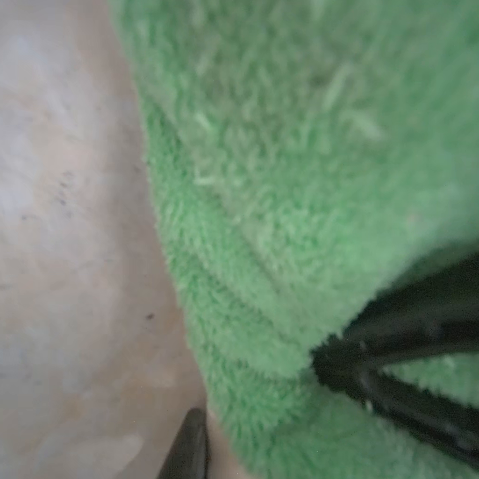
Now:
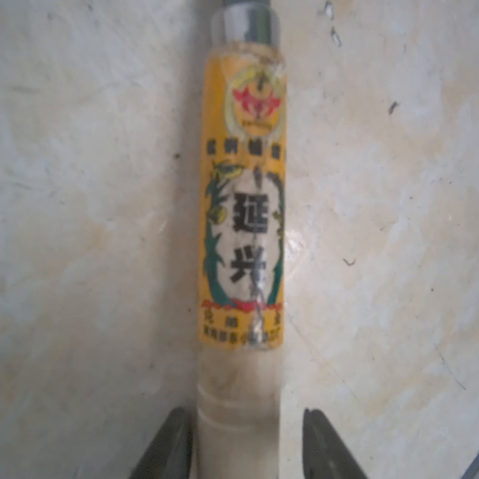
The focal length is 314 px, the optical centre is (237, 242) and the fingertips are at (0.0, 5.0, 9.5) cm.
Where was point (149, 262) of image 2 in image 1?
[125, 420]
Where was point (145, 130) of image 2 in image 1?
[119, 299]
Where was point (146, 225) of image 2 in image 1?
[120, 388]
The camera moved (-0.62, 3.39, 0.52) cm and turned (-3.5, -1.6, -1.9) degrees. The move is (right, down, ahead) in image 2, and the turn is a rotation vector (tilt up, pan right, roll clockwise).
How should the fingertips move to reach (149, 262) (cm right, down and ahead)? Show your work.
Same point in image 1: (125, 420)
Lens distortion: small, but non-square pixels can throw off triangulation
Depth ~ 8.3 cm
Right of the camera = (x - centre x) * depth / focal length = (149 - 237) * 8.3 / 314 = -2.3 cm
Down from the camera = (y - centre y) * depth / focal length = (262 - 242) * 8.3 / 314 = 0.5 cm
From the fingertips = (right, down, depth) - fingertips = (-2.3, 0.5, 8.3) - (0.0, 5.0, 9.5) = (-2.3, -4.5, -1.2) cm
Between the fingers? no
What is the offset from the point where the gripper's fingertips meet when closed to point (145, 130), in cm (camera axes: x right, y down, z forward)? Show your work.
Same point in image 1: (119, 299)
Lens distortion: small
Without the rotation = (119, 299) rotated by (3.5, 1.6, 1.9) degrees = (128, 275)
Shift in y = 275 - 130 = 145 px
Pixels from centre = 275 - 242 = 33 px
Depth = (focal length * move down - pixels from centre * move ahead) / shift = (314 * 3.39 - 33 * 0.52) / 145 = (1064.46 - 17.16) / 145 = 1047.3 / 145 = 7.2 cm
Right of the camera ~ -2.1 cm
Down from the camera ~ -2.4 cm
From the fingertips = (right, down, depth) - fingertips = (-2.1, -2.4, 7.2) - (0.0, 5.0, 9.5) = (-2.1, -7.4, -2.3) cm
Between the fingers? no
